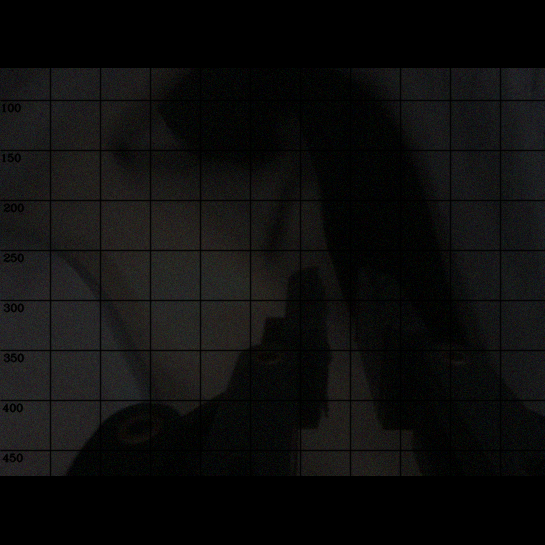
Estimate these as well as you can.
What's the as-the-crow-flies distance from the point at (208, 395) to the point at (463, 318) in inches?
The 3D distance between the point at (208, 395) and the point at (463, 318) comes to 4.3 inches.

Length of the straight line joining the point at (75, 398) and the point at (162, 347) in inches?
distance from the point at (75, 398) to the point at (162, 347) is roughly 1.4 inches

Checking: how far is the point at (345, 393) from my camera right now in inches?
The camera depth at the point at (345, 393) is 5.8 inches.

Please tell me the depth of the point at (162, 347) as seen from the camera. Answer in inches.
In camera coordinates, the point at (162, 347) has a depth of 6.1 inches.

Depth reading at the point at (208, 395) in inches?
In camera coordinates, the point at (208, 395) has a depth of 5.7 inches.

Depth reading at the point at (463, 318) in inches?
The point at (463, 318) appears at a camera distance of 5.9 inches.

